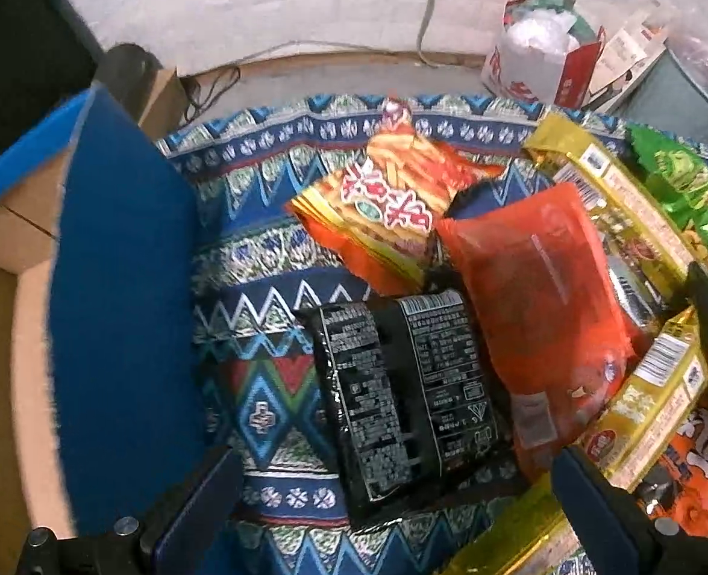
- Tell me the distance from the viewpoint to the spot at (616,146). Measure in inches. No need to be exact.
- The camera is 8 in from the spot at (616,146).
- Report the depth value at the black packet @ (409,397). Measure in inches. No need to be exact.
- About 6 in from the camera.
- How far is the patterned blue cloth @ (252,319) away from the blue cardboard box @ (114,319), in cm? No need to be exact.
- approx 8 cm
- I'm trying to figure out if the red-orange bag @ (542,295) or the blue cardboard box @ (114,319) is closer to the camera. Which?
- The blue cardboard box, by the look of it.
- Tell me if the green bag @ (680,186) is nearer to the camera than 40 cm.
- Yep
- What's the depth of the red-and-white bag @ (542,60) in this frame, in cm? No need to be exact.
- I'd estimate 45 cm.
